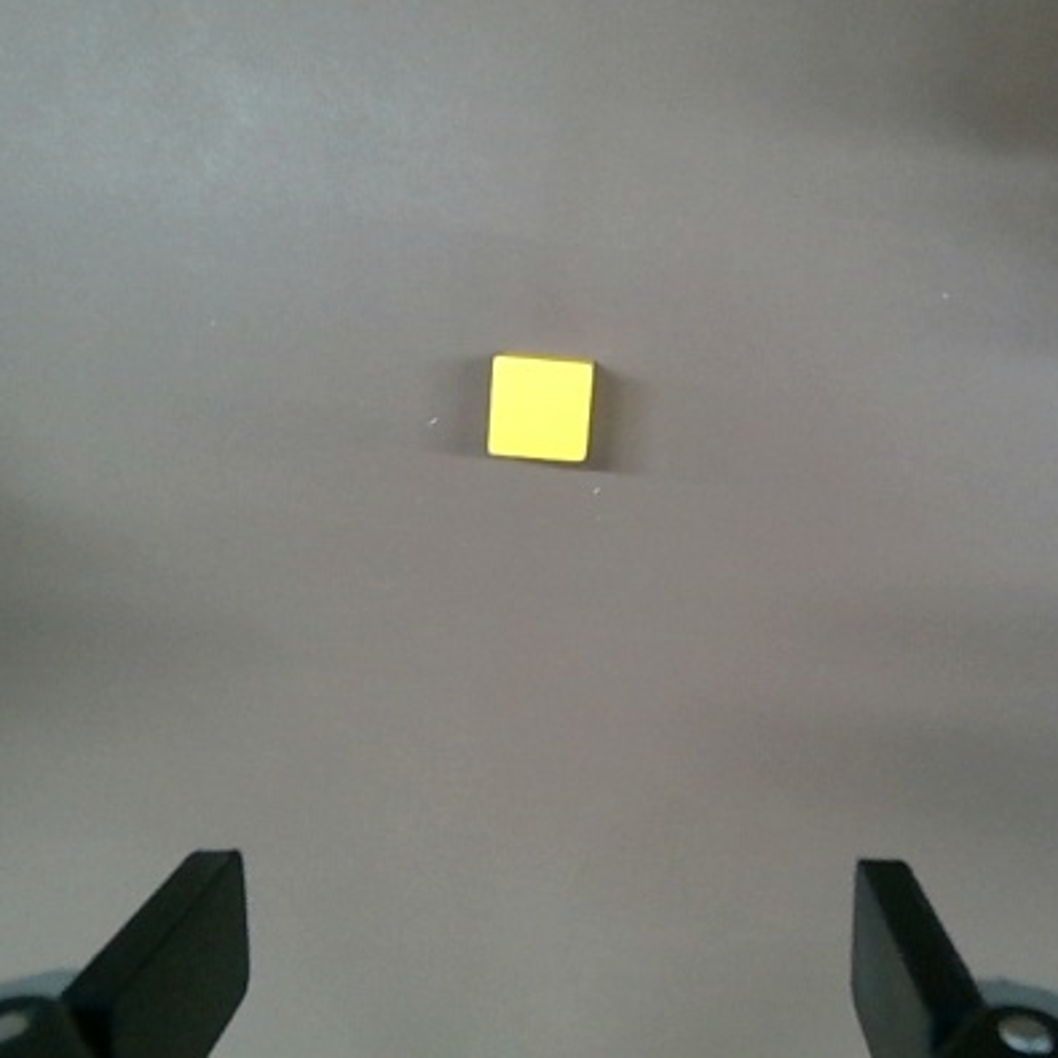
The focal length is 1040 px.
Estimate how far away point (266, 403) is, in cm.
56.8
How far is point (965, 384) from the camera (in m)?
0.558
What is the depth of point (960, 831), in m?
0.605
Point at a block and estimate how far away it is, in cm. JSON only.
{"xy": [542, 395], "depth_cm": 51.8}
